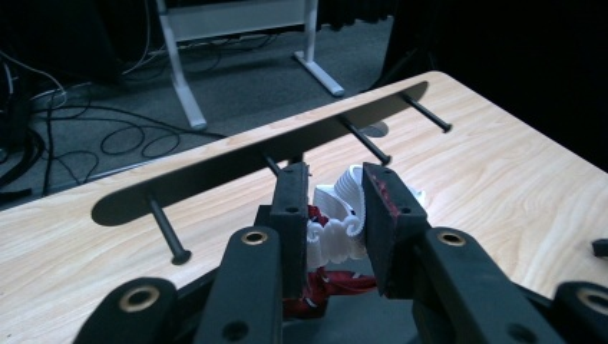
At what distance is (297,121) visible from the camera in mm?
503

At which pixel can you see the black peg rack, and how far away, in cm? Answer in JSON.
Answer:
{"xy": [273, 154], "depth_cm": 18.8}

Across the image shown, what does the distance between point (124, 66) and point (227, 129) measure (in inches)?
30.82

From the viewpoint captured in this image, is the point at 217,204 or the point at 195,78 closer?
the point at 217,204

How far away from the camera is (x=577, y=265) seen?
14.05 inches

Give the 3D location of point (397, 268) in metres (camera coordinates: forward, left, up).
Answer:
(0.079, -0.024, -0.024)

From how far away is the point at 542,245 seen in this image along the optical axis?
37.3 cm

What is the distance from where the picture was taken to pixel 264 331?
4.6cm

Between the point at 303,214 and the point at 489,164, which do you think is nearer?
the point at 303,214

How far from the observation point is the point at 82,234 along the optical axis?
345 millimetres

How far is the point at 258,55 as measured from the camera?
1933mm

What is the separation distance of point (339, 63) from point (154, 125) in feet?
3.722

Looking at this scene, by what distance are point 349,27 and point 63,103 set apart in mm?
1863

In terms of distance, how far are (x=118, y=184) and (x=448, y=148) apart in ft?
1.547

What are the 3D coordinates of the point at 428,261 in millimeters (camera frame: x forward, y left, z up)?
(67, -27, -19)

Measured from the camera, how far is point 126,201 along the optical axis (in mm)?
149

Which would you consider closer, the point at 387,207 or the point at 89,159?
the point at 387,207

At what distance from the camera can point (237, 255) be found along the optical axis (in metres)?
0.064
